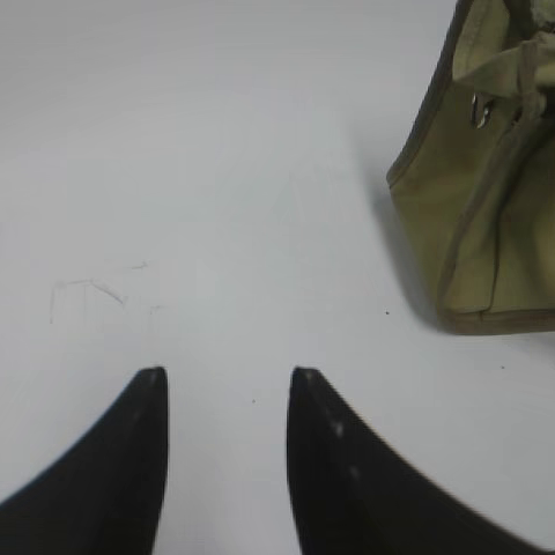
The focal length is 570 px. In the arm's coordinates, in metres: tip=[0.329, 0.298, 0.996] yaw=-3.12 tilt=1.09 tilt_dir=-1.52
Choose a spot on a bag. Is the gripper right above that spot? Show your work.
Bag: pixel (488, 182)
Going straight down, the gripper lands: below the picture
Offset right in the picture ≈ 0.148 m
Offset up in the picture ≈ 0.204 m
Picture right, in the arm's axes = (cos(yaw), sin(yaw)) = (cos(-3.12), sin(-3.12)) = (-1.000, -0.022)
Picture up, in the arm's axes = (-sin(yaw), cos(yaw)) = (0.022, -1.000)
Move = offset right × picture right + offset up × picture up = 0.148 × (-1.000, -0.022) + 0.204 × (0.022, -1.000) = (-0.144, -0.207) m
Goal = tip + move = (0.329, 0.298) + (-0.144, -0.207) = (0.185, 0.091) m
Length of the move = √((-0.144)² + (-0.207)²) = 0.252 m
Lined up (within 0.02 m)? 0.252 ≥ 0.02, so no
